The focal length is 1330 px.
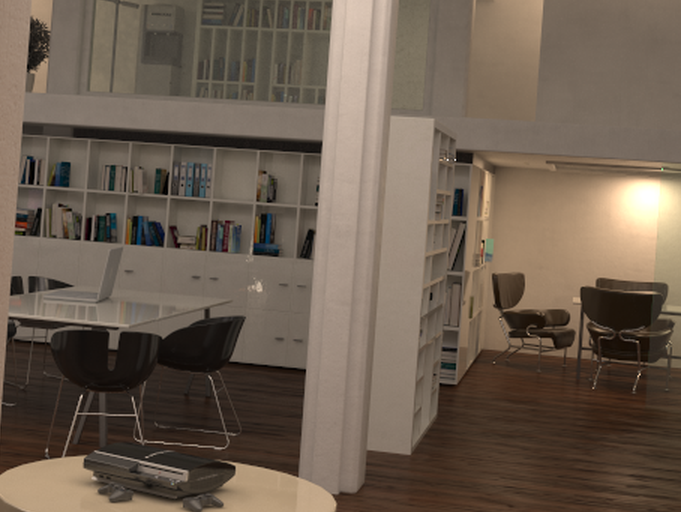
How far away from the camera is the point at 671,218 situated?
1450cm

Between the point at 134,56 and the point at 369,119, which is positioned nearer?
the point at 369,119

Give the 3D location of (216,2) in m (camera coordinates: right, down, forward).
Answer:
(-1.50, -3.08, 15.98)

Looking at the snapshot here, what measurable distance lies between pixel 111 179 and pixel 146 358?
683cm

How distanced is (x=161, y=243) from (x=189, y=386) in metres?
2.99

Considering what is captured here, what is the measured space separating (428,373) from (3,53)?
935cm

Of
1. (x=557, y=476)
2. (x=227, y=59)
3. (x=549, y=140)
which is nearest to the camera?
(x=557, y=476)

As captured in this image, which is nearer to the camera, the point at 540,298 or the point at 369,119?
the point at 369,119

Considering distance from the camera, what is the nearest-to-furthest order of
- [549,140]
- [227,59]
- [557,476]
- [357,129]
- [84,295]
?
[357,129]
[557,476]
[84,295]
[549,140]
[227,59]

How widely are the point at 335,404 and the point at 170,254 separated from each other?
6.72 metres

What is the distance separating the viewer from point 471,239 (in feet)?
51.1

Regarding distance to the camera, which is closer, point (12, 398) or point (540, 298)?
point (12, 398)

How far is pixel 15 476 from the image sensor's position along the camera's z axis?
20.9 feet

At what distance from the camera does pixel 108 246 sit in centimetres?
1564

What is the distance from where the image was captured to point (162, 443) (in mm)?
10394

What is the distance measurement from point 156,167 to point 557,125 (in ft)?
15.8

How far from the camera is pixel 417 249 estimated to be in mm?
10755

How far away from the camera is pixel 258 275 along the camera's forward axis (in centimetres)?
1533

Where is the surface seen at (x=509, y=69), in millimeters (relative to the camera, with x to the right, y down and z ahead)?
(2422, -2678, 19147)

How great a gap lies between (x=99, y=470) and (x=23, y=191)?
10.4 metres

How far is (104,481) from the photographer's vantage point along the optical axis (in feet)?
20.9

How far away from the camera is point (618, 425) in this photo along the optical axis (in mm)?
13222

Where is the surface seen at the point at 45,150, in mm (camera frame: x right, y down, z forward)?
(-3615, -1285, 16112)
